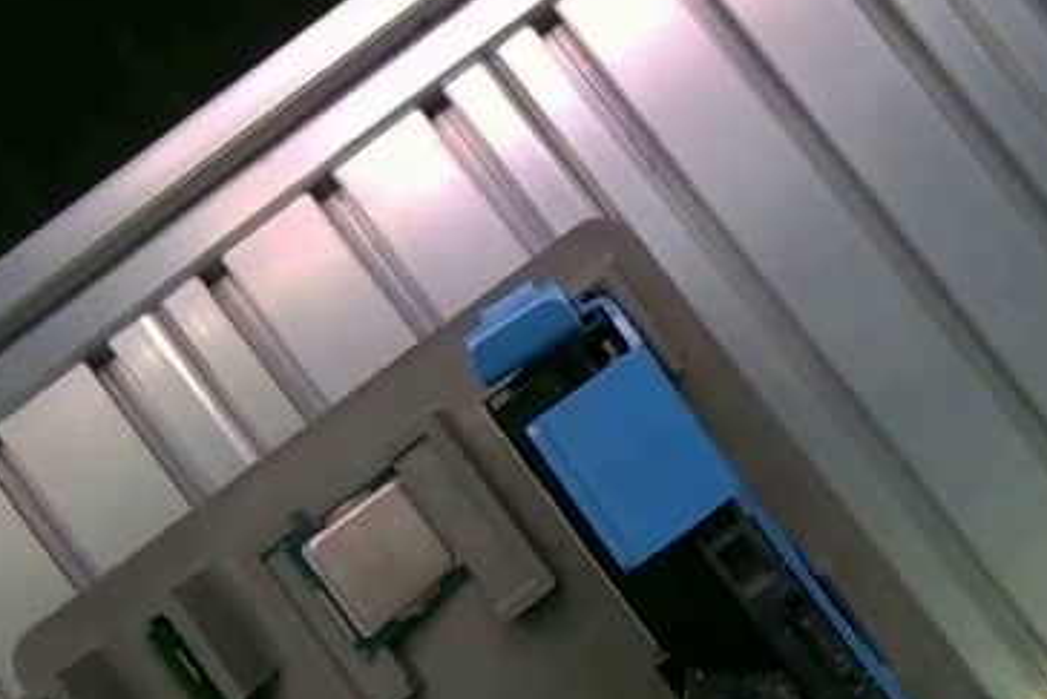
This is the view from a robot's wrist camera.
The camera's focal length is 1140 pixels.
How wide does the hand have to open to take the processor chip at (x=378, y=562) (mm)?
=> Just about 31 mm.
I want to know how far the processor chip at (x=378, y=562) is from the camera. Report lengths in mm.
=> Approximately 301 mm.
